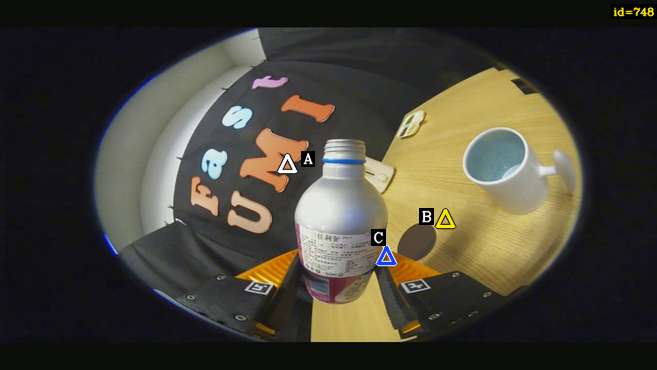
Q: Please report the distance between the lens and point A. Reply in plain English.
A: Point A sits 33.9in from the camera.
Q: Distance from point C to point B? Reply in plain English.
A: The vector from point B to point C has a length of 9.0in.
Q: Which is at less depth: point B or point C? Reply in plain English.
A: The nearer to the camera, of point B and point C, is point C.
